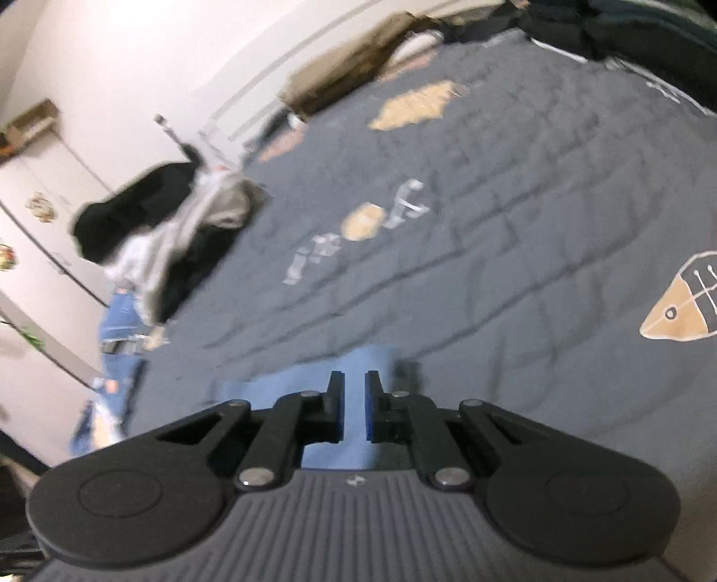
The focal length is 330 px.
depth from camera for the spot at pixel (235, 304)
Estimated at 48.6 cm.
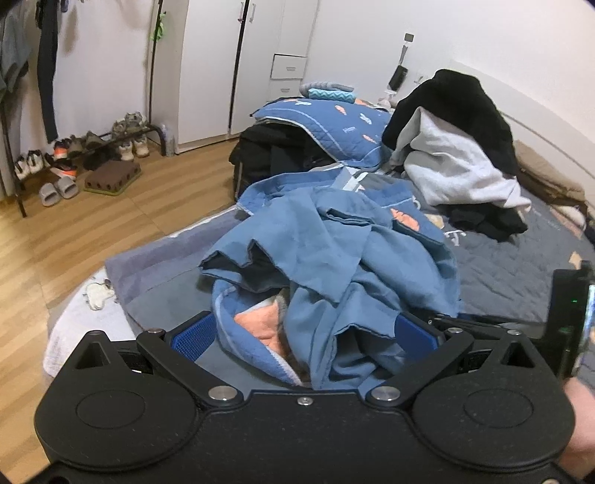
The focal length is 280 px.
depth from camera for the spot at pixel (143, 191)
Estimated at 127.0 cm.
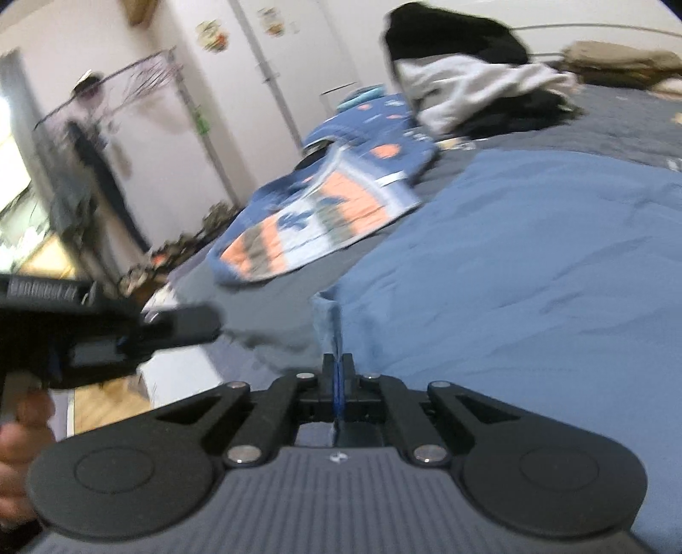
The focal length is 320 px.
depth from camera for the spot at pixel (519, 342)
Estimated at 17.6 cm.
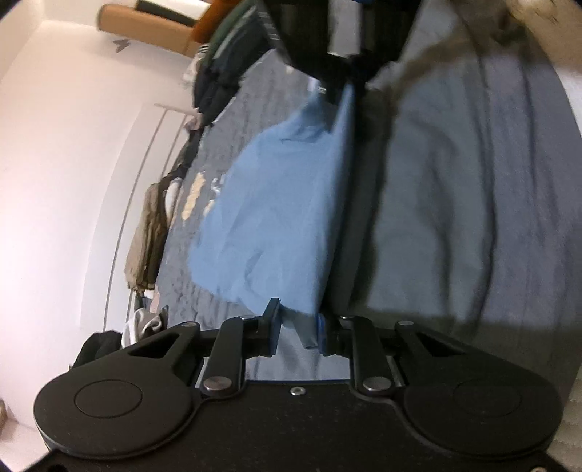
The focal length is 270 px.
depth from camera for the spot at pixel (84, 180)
Estimated at 142.7 cm.
